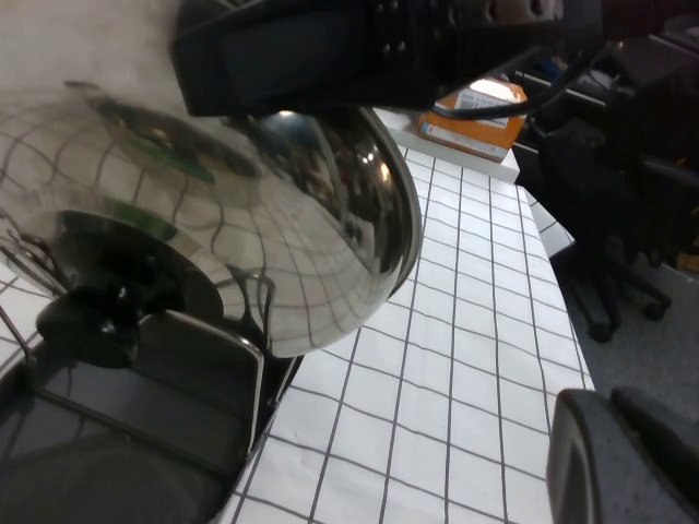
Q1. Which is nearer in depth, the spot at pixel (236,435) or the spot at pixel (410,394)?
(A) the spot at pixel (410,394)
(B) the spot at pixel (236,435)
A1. (B)

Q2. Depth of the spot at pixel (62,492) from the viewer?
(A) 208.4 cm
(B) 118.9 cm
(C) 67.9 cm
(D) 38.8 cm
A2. (D)

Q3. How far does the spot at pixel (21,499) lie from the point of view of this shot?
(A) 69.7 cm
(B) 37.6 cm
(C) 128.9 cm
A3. (B)

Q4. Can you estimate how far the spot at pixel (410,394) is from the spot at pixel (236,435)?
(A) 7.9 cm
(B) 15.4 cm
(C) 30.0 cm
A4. (B)

